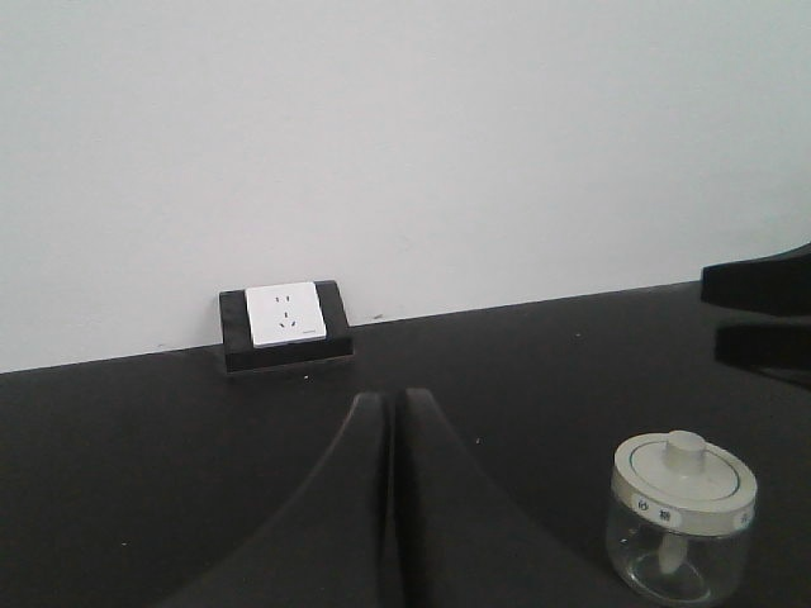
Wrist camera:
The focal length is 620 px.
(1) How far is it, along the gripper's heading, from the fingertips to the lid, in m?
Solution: 0.201 m
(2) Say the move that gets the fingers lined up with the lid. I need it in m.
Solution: Right 0.173 m, down 0.180 m
